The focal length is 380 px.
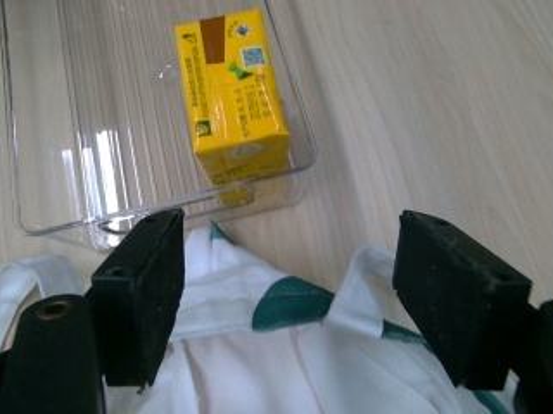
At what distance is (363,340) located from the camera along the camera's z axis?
7.59 inches

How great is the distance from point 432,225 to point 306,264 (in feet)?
0.553

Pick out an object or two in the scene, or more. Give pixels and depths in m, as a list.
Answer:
- carton [234,95]: 0.155 m
- bag [294,344]: 0.225 m

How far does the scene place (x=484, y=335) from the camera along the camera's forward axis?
0.228 feet

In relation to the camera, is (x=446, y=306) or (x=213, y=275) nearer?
(x=446, y=306)

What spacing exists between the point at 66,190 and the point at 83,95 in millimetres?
78

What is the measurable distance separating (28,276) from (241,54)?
194mm

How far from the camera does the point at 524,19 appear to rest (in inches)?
11.97

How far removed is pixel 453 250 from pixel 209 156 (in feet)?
0.348

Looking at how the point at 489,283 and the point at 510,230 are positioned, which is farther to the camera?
the point at 510,230

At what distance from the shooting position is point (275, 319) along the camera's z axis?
0.566 feet

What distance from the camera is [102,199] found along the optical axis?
262mm

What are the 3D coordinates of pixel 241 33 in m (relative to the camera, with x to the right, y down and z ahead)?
(-0.016, -0.076, 0.163)

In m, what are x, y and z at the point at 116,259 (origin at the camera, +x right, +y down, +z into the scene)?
(-0.031, 0.010, 0.071)

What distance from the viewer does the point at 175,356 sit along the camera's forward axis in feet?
0.709

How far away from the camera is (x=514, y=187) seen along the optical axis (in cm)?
27.0

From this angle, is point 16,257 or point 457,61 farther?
point 457,61

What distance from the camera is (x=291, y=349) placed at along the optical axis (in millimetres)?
225
